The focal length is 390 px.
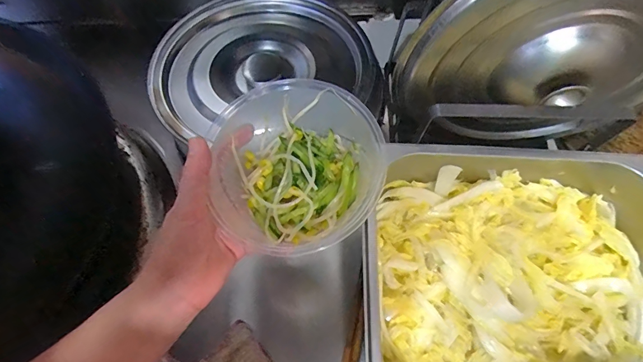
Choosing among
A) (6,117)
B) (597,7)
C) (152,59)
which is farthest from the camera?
(6,117)

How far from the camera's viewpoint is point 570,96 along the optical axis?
37.1 cm

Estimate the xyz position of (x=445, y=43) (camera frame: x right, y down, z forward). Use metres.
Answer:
(0.108, -0.120, 0.338)

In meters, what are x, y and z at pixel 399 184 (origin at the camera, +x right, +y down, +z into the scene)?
(0.090, 0.004, 0.453)

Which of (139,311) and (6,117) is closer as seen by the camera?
(139,311)

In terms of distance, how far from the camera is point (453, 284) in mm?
417

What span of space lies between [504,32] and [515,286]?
0.26 m

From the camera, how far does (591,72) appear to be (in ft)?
1.22

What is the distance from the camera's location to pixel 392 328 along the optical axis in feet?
1.34

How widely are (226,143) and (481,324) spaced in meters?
0.31

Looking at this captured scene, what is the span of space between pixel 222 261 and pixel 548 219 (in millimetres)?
368

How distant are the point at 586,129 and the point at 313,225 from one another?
36.7cm

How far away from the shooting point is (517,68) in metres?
0.37

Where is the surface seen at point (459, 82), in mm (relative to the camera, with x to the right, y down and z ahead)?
(141, -100, 396)

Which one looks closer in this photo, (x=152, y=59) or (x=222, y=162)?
(x=222, y=162)

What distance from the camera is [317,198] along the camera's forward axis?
13.11 inches

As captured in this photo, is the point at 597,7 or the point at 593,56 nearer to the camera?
the point at 597,7

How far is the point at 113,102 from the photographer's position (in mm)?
588

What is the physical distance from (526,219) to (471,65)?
0.20 m

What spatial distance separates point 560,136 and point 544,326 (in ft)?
0.76

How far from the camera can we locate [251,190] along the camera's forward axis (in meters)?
0.34

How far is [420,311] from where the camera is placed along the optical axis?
0.41 metres

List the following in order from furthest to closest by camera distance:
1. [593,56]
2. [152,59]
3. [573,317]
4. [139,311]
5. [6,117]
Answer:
[6,117] > [152,59] > [573,317] > [593,56] > [139,311]
